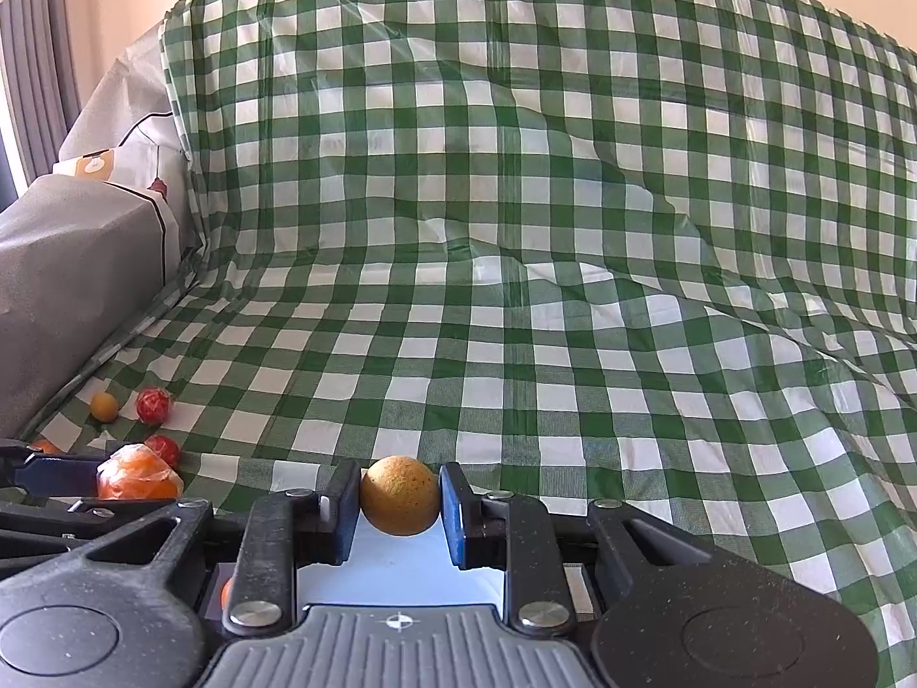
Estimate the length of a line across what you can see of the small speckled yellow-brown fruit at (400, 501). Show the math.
Real size ≈ 2.1 cm
Edge pixels: (400, 455), (400, 536)
Size in the image = 536 - 455 = 81 px
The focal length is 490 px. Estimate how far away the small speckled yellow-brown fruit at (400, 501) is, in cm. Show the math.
Depth = focal length · real size / size in the image = 490 · 2.1 / 81 = 12.7 cm
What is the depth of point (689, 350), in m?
0.413
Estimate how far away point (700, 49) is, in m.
0.429
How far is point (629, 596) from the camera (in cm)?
5.8
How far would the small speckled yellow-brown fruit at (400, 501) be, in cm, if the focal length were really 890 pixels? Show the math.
Depth = focal length · real size / size in the image = 890 · 2.1 / 81 = 23.1 cm
